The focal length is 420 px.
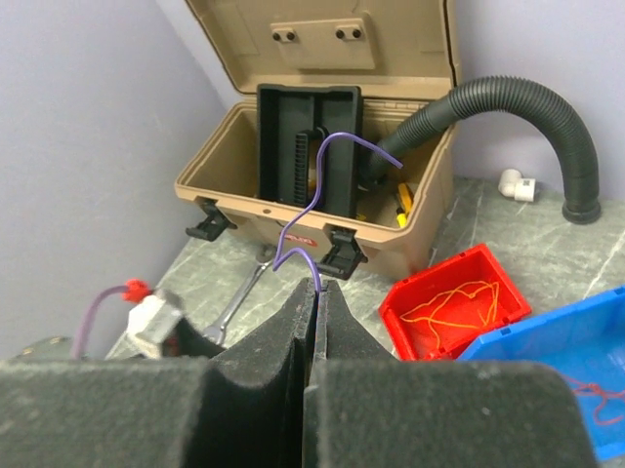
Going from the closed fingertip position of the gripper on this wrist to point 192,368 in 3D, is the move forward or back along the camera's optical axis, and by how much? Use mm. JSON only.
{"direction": "back", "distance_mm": 116}

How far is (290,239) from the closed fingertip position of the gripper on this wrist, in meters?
0.599

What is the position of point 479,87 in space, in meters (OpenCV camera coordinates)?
(0.216, -0.191, 0.536)

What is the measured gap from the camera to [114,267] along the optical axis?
0.841 metres

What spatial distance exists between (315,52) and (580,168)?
438 millimetres

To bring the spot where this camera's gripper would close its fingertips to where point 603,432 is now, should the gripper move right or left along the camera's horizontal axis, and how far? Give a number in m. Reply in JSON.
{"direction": "right", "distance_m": 0.339}

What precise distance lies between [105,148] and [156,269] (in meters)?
0.273

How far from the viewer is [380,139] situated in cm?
71.1

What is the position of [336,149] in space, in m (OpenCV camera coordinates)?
(0.041, -0.143, 0.719)

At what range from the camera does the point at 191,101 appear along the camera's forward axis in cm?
90.8

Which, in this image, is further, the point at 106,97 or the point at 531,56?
the point at 106,97

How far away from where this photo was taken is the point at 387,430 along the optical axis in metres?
0.029

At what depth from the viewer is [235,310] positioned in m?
0.777

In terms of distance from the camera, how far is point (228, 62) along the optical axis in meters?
0.796

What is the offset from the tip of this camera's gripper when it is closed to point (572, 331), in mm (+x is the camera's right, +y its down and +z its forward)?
(319, 103, 354)

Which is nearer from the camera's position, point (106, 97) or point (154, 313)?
point (154, 313)

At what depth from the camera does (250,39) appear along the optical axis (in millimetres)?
750

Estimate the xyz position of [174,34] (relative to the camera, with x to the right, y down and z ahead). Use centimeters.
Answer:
(-27.1, -39.3, 84.2)

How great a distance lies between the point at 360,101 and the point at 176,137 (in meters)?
0.432

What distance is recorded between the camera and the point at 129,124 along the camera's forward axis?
808 mm

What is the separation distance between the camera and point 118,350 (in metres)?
0.843

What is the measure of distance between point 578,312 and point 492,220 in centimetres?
25.2

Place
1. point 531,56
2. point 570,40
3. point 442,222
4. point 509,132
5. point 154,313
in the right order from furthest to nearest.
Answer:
point 442,222 > point 509,132 > point 531,56 > point 570,40 > point 154,313

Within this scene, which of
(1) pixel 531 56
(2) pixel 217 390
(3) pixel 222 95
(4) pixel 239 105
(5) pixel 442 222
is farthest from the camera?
(3) pixel 222 95

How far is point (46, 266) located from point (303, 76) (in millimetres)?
552

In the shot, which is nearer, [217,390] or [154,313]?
[217,390]

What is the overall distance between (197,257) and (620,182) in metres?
0.768
